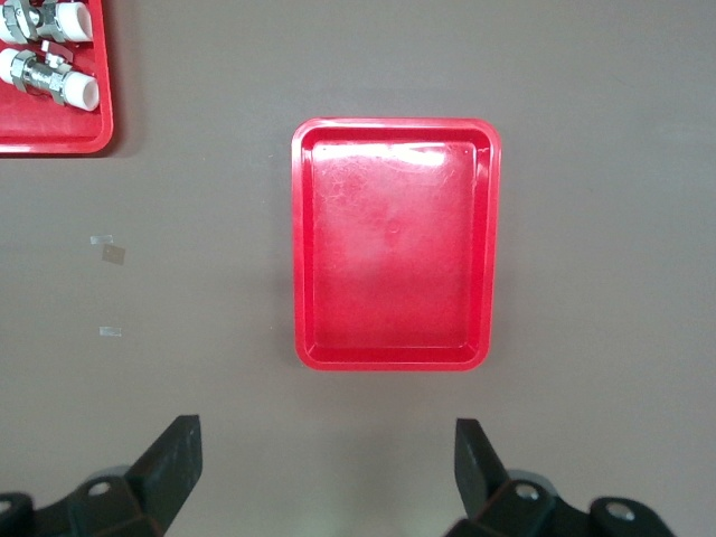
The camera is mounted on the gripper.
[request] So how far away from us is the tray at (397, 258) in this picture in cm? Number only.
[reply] 59.4
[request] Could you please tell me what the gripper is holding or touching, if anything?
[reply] The gripper isn't holding or touching anything.
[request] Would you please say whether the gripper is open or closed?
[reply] It is open.
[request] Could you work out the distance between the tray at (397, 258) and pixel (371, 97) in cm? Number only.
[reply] 21.3
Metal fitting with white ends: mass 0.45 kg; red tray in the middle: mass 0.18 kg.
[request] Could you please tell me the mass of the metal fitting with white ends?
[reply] The metal fitting with white ends has a mass of 0.45 kg.
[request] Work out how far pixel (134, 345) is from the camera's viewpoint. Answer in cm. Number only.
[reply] 61.6
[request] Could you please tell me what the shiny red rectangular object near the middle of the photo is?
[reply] It is an empty red tray.
